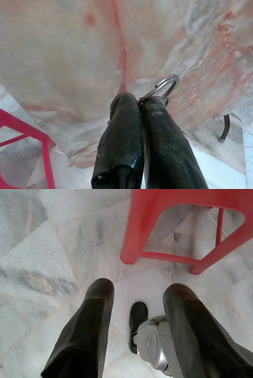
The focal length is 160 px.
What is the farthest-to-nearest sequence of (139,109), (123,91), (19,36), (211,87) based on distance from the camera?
(211,87), (123,91), (19,36), (139,109)

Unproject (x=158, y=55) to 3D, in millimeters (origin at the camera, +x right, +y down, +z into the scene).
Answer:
(45, -53, 226)

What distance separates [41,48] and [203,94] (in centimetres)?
38.2

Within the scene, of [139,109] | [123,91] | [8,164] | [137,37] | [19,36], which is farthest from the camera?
[8,164]

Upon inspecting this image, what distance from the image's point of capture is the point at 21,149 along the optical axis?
750 millimetres

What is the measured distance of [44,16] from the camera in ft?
0.438

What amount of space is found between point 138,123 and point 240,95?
0.632m

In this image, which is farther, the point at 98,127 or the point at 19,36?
the point at 98,127

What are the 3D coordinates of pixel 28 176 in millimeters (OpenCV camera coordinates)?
(-425, 369, 693)

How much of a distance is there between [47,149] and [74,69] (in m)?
0.699

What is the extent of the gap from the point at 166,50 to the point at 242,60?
238 mm

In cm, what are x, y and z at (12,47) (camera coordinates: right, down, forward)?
(-10.2, -4.0, 14.3)

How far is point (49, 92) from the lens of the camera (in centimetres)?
20.0

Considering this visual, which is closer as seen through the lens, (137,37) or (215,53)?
(137,37)

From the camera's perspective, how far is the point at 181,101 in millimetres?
386

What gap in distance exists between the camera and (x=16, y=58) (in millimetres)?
151

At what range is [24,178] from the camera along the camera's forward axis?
2.258ft

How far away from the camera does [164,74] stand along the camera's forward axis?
0.881 ft

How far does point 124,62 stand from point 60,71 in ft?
0.261

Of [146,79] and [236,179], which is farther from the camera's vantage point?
[236,179]

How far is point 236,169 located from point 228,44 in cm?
73.4

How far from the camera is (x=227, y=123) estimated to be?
32.25 inches

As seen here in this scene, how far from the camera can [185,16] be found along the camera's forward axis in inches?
7.58
